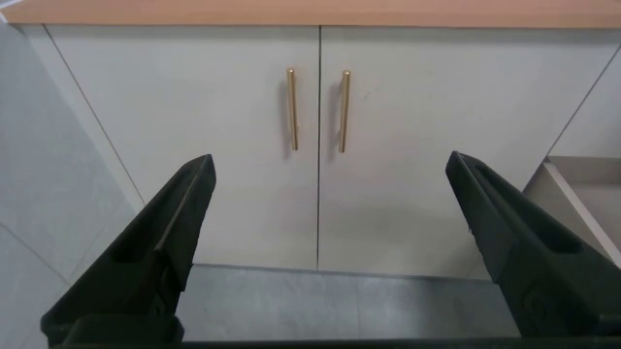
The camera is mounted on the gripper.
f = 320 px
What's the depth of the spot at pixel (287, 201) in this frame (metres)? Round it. Roughly 0.66 m.
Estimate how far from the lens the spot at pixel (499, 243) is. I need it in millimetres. Roughly 91 mm.
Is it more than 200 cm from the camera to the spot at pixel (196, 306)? No.
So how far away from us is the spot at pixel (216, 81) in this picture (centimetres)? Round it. Roughly 48 cm.
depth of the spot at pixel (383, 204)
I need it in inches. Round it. Roughly 26 in.
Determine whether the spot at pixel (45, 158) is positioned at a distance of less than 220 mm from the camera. No.
